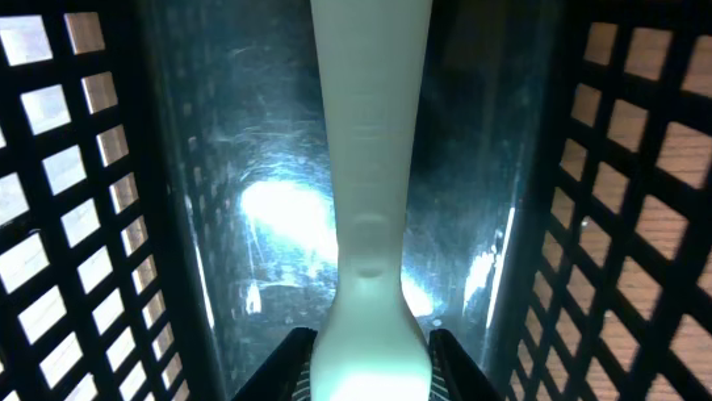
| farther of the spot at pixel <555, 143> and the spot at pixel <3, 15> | The spot at pixel <555, 143> |
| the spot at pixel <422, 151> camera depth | 11.6 cm |
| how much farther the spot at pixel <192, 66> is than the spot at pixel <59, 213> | 2.1 cm |
